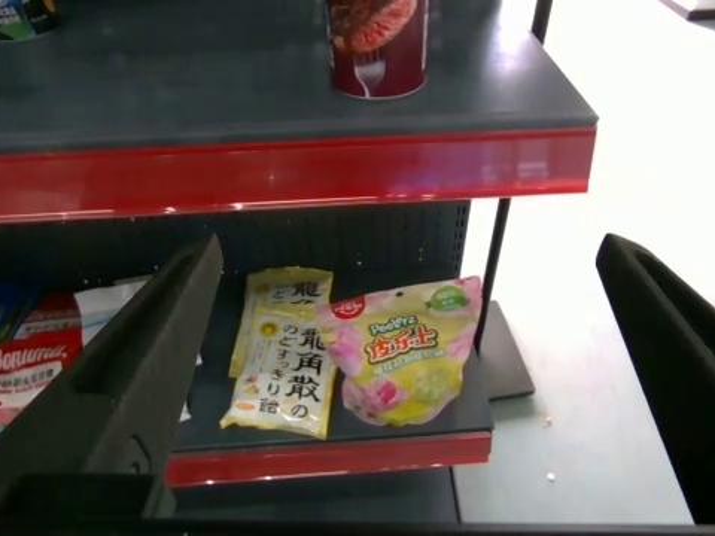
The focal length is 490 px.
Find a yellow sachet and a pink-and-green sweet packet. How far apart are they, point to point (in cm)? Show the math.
Yellow sachet: at (285, 358), depth ≈ 66.4 cm
Pink-and-green sweet packet: at (408, 358), depth ≈ 55.8 cm
Offset across the image ≈ 16.0 cm
Depth offset = 66.4 - 55.8 = 10.6 cm
Total distance = sqrt(offset across the image^2 + depth offset^2) = sqrt(16.0^2 + 10.6^2) = 19.2 cm
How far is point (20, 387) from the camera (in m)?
0.620
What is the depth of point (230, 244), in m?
0.764
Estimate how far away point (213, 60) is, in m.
0.382
